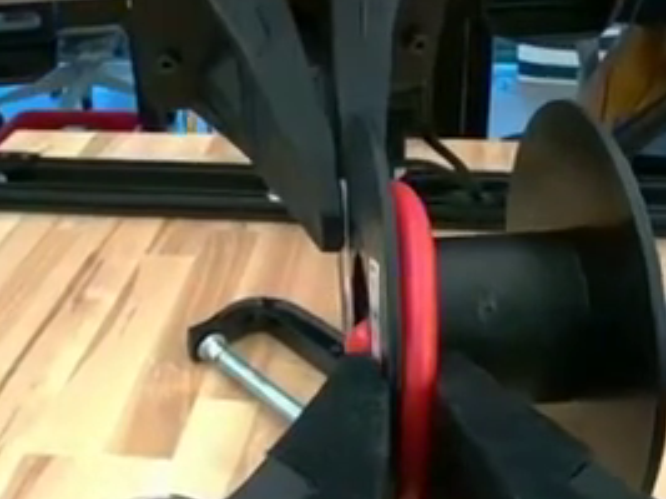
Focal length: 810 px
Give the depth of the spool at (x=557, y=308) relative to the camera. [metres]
0.12
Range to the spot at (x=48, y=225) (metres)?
0.69
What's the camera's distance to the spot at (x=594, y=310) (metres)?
0.12
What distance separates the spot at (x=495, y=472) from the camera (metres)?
0.07
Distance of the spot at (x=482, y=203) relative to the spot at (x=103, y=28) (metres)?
0.50
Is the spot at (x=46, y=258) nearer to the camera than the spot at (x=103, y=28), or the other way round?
spot at (x=103, y=28)
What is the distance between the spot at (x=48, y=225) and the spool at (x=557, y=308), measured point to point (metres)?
0.64
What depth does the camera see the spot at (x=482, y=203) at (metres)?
0.66
